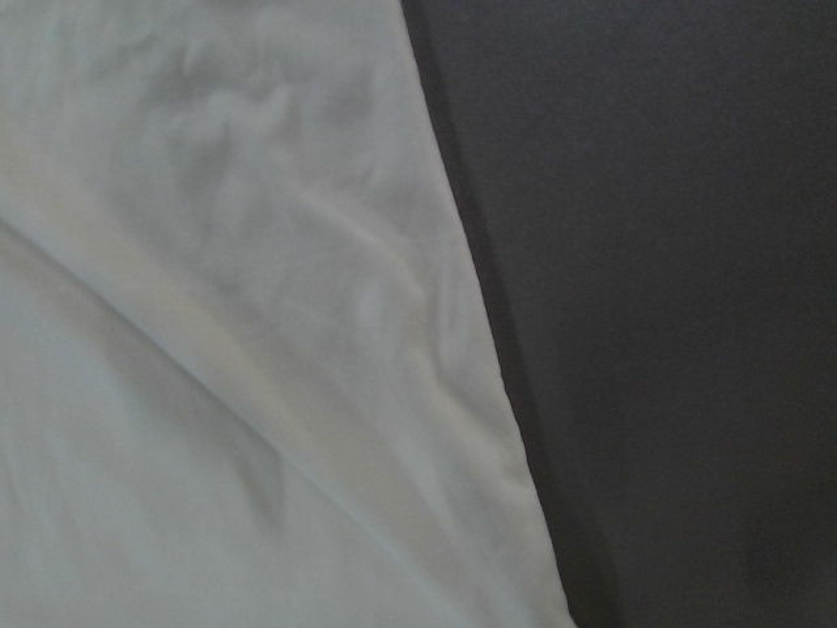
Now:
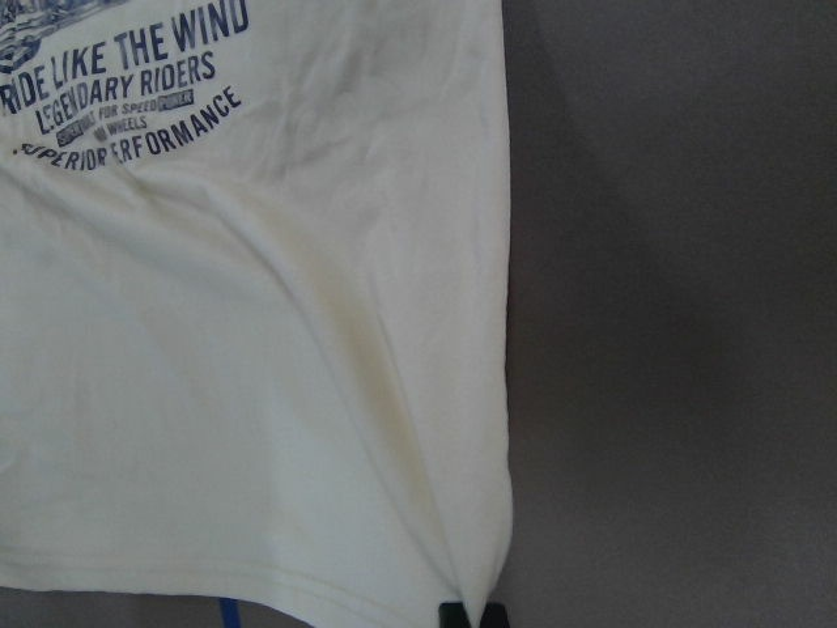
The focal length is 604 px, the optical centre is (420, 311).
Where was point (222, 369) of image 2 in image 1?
out of view
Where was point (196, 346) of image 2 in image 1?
out of view
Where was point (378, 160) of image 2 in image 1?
[186, 87]
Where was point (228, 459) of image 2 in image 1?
out of view
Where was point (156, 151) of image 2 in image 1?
out of view
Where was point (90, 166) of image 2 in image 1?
out of view
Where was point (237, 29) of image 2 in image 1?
out of view
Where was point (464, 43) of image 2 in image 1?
out of view
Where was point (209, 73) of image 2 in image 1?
out of view
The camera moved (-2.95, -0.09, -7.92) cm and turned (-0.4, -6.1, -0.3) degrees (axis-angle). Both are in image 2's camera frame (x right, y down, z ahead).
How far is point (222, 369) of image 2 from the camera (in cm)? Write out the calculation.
Same point in image 1: out of view, so can't triangulate
Depth ≈ 28.4 cm
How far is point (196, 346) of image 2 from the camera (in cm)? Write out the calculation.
Same point in image 1: out of view, so can't triangulate
Depth ≈ 28.8 cm
